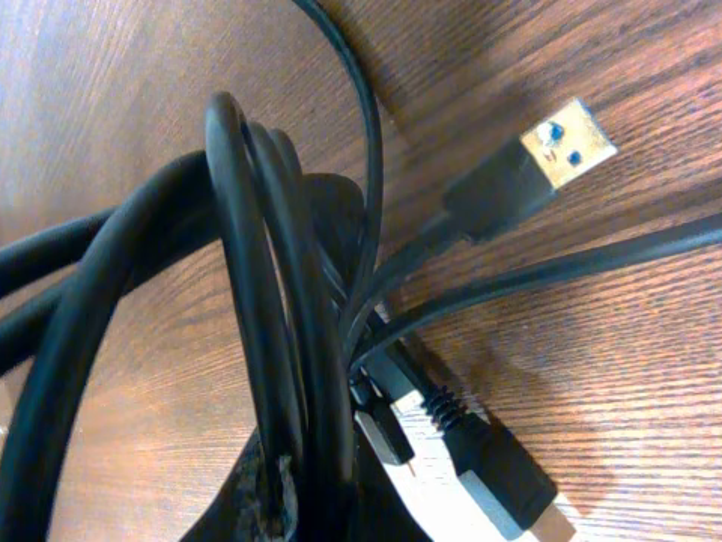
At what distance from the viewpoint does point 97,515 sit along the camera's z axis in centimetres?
52.4

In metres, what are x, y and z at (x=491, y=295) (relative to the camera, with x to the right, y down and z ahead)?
(0.037, 0.007, 0.145)

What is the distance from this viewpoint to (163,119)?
0.258 meters

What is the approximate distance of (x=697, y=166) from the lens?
0.108 metres

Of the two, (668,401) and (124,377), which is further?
(124,377)

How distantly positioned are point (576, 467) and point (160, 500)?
1.135 feet

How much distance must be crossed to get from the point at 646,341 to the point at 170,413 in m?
0.295

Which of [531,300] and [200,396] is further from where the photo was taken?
[200,396]

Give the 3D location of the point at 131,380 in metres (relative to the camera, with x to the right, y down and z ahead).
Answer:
(-0.179, 0.085, 0.366)

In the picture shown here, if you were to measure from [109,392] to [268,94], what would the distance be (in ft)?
1.095

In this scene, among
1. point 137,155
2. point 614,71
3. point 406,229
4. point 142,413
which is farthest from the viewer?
point 142,413

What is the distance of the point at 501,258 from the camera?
0.467ft

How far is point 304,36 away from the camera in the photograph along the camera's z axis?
0.177 metres

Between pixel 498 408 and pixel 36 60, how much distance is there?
0.441m

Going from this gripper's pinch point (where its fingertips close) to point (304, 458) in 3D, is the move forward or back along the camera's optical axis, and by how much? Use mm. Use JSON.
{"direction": "back", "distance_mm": 23}

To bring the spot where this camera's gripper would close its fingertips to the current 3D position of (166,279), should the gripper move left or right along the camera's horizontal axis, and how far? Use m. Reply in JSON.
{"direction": "left", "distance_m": 0.112}

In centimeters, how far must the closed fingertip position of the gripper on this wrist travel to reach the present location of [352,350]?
6.3

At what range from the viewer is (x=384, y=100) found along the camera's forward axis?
0.159 metres

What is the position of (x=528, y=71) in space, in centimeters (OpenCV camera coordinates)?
(4.2, -5.1, 12.7)

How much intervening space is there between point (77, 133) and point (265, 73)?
232 millimetres

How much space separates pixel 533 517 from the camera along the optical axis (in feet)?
0.448

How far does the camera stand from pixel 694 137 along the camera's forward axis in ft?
0.354

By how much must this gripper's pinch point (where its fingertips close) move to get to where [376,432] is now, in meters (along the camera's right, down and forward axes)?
(0.013, 0.020, 0.070)

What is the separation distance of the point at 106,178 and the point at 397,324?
0.872 feet

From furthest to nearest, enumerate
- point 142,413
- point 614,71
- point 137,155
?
point 142,413 → point 137,155 → point 614,71

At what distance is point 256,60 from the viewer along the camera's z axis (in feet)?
0.645

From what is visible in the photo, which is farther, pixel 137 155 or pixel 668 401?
pixel 137 155
